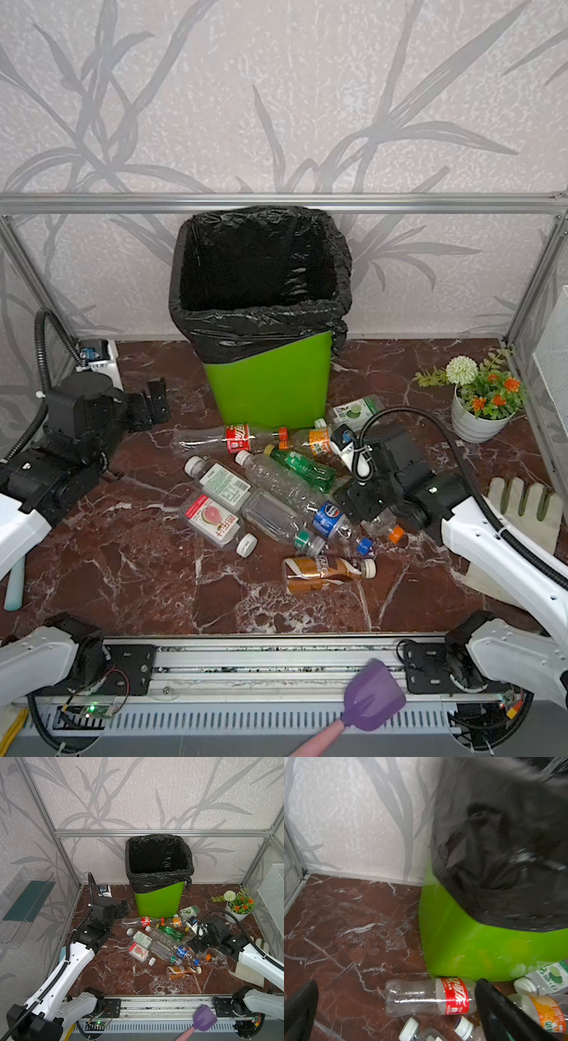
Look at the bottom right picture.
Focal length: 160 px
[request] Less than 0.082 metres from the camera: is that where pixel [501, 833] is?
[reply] no
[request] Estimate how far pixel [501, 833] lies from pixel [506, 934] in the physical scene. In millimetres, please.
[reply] Estimated: 143 millimetres.
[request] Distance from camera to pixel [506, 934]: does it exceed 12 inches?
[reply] no
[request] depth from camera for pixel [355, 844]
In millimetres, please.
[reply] The camera is 487 millimetres from pixel [355, 844].
